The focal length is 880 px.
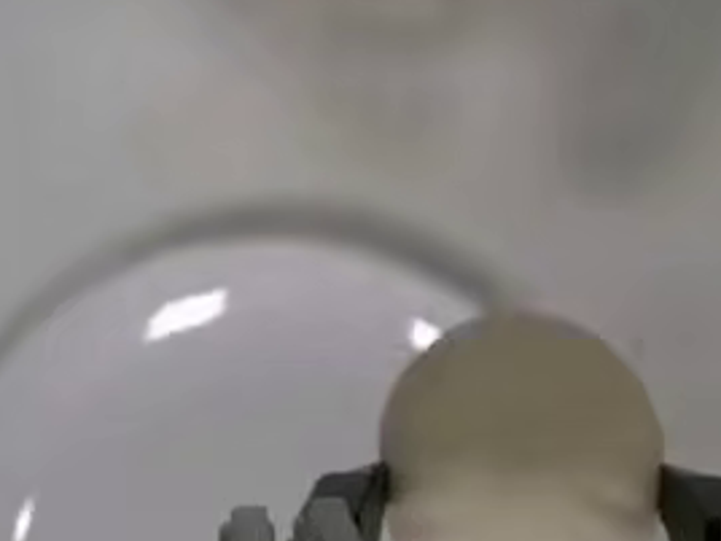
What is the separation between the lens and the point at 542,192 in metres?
0.467

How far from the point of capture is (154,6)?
47.1cm

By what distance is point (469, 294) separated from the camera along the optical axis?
18.07 inches

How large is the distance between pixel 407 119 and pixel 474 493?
286mm

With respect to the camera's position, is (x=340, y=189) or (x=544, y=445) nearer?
(x=544, y=445)

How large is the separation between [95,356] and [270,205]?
0.110 meters

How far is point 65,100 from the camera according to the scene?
1.520 ft

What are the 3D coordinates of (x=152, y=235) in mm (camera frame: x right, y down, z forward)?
(-101, -17, 456)

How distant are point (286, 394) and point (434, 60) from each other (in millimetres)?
191

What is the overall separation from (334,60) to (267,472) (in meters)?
0.214

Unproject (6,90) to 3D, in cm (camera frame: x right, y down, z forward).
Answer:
(-17.3, -8.9, 46.4)

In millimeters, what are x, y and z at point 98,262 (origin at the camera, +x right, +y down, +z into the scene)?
(-127, -4, 454)

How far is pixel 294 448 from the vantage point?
1.454 feet

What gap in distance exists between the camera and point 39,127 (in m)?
0.461

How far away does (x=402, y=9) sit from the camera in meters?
0.475

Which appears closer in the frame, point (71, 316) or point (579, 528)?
point (579, 528)

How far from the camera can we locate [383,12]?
0.474 meters

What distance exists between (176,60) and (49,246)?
0.368ft

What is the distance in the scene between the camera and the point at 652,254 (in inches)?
18.30

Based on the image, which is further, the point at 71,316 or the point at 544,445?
the point at 71,316

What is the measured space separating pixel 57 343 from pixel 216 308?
2.86 inches
